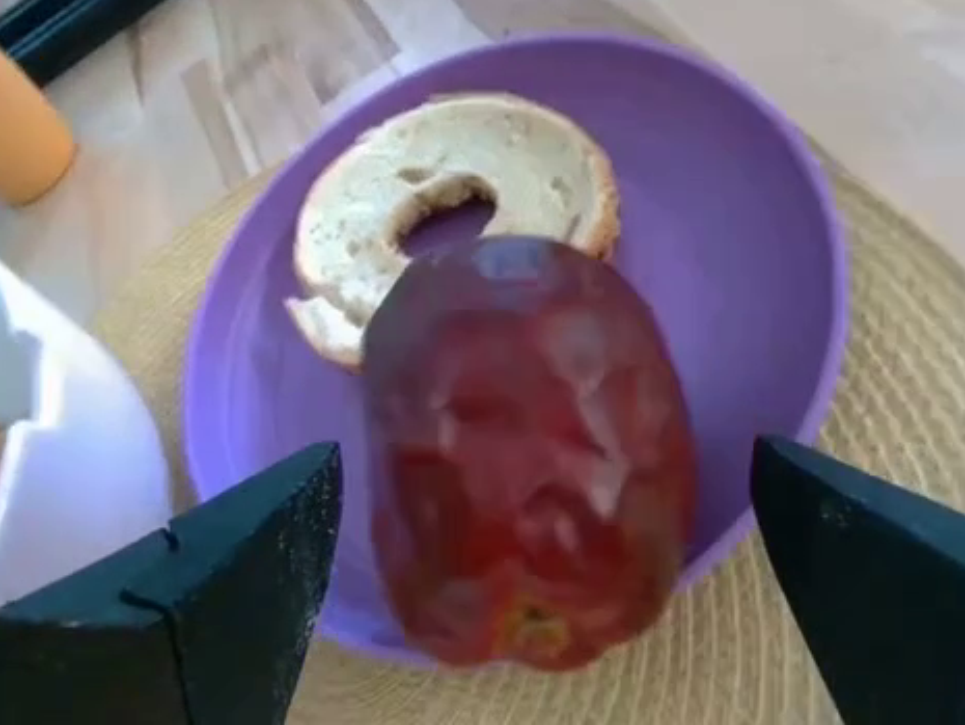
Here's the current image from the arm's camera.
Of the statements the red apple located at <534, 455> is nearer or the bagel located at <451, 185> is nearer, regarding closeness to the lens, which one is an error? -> the bagel is nearer
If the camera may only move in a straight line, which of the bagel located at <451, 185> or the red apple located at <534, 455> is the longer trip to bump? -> the bagel
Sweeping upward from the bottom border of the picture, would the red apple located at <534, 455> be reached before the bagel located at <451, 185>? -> yes
